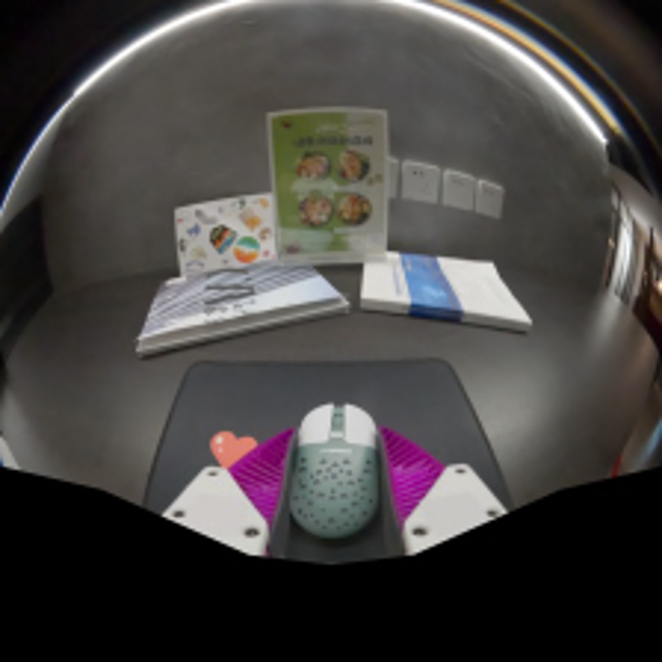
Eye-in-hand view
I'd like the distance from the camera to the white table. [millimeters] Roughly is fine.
Not in frame
I need to know: is the surface at (x=273, y=184) over 800 mm from the camera?
Nope
Where in the image do you see the smaller illustrated card, and how far from the camera (in millimeters)?
(x=226, y=237), 466 mm
Give the pixel coordinates of a striped booklet.
(x=243, y=305)
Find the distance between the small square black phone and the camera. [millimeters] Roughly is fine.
Not found
In this picture, how far from the camera is the grey wall near (x=149, y=149), in millimeters? Roughly is fine.
About 345 mm
